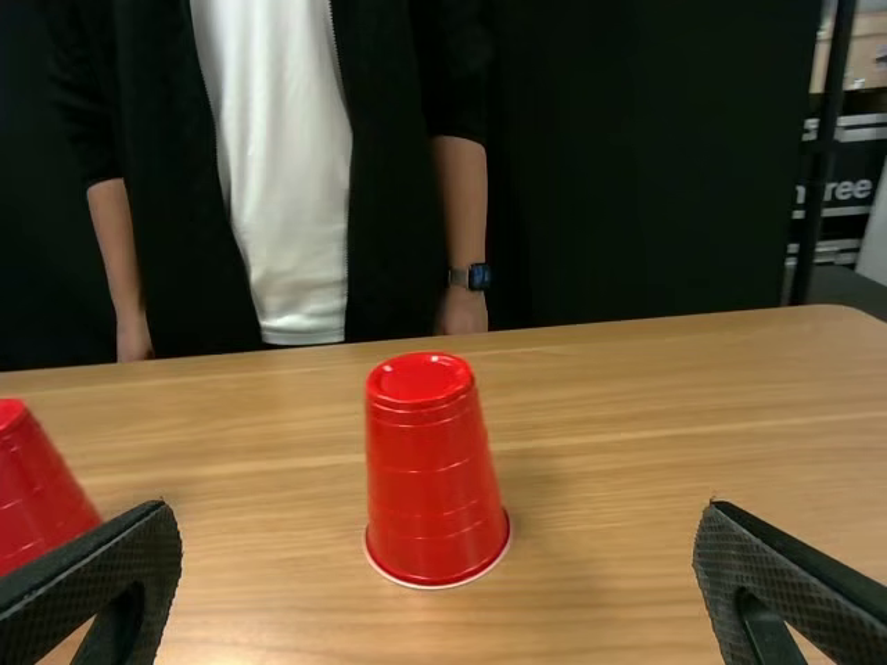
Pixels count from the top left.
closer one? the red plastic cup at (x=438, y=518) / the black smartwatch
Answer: The red plastic cup
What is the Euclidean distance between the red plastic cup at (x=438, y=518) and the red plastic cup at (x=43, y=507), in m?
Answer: 0.232 metres
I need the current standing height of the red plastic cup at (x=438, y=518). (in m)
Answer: 0.114 metres
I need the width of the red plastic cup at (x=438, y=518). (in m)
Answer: 0.073 metres
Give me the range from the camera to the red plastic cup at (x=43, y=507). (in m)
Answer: 0.312 metres
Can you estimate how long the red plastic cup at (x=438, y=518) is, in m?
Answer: 0.136 metres
